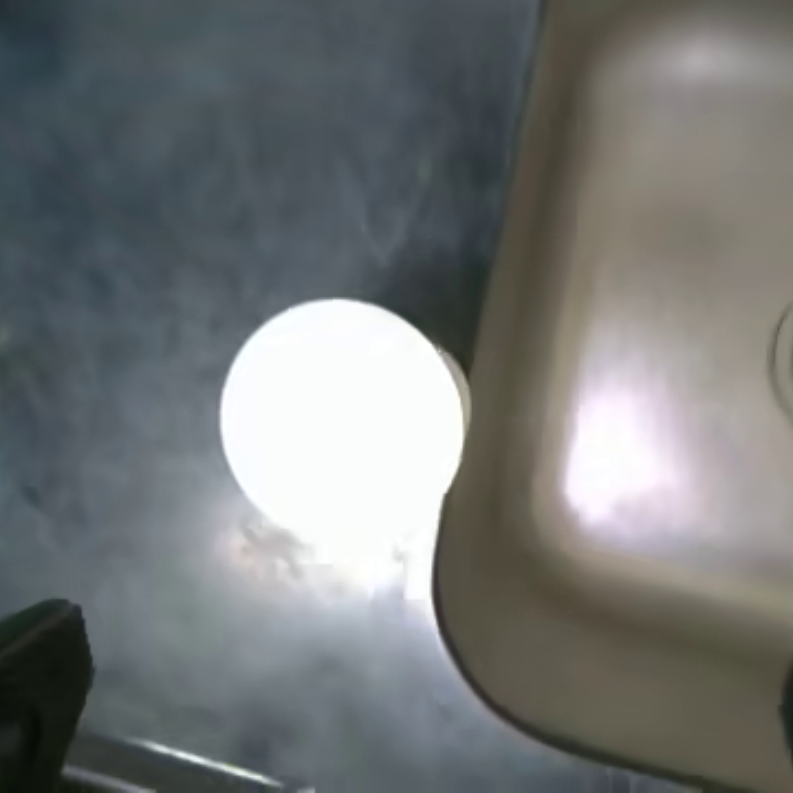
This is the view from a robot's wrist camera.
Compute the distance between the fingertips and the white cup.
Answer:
13.1 cm
